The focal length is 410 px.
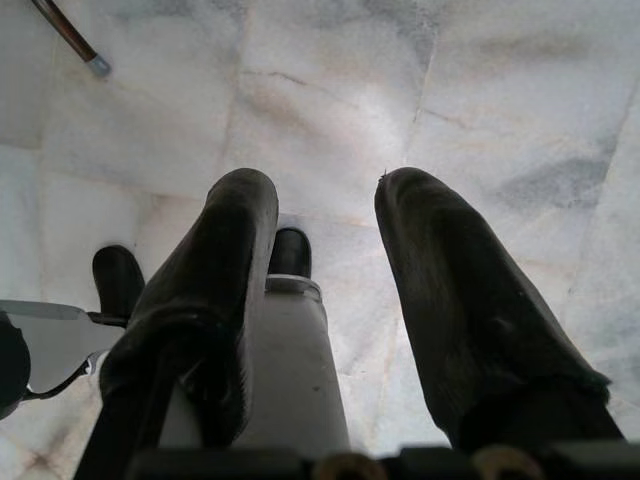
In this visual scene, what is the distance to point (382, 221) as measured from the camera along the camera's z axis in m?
0.097

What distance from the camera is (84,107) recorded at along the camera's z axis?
2.004 ft

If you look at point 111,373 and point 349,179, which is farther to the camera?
point 349,179

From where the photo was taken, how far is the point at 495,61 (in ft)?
2.025

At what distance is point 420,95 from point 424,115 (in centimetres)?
3.1

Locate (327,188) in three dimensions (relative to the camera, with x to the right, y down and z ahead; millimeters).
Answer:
(14, -72, 629)

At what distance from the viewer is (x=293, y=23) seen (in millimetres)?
606

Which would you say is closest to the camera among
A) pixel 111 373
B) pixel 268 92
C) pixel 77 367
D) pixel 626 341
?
pixel 111 373

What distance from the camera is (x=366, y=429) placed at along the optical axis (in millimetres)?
659

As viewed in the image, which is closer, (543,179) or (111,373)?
(111,373)

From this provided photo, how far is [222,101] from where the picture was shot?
61.4 cm

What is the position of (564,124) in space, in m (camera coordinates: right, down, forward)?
(0.388, -0.174, 0.631)

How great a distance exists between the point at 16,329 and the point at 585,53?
2.669 feet

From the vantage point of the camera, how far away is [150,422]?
2.45 inches

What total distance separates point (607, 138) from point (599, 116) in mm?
37

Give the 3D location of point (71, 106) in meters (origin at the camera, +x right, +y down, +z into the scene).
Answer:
(-0.375, -0.195, 0.610)

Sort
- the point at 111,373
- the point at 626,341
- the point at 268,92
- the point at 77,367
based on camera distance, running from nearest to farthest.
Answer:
1. the point at 111,373
2. the point at 77,367
3. the point at 268,92
4. the point at 626,341

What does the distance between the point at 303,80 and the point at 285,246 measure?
0.835ft

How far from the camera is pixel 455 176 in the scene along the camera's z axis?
0.632 m

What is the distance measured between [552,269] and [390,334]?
11.32 inches

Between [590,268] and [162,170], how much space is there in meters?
0.707

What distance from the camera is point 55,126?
61.3cm

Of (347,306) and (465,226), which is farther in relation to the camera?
(347,306)
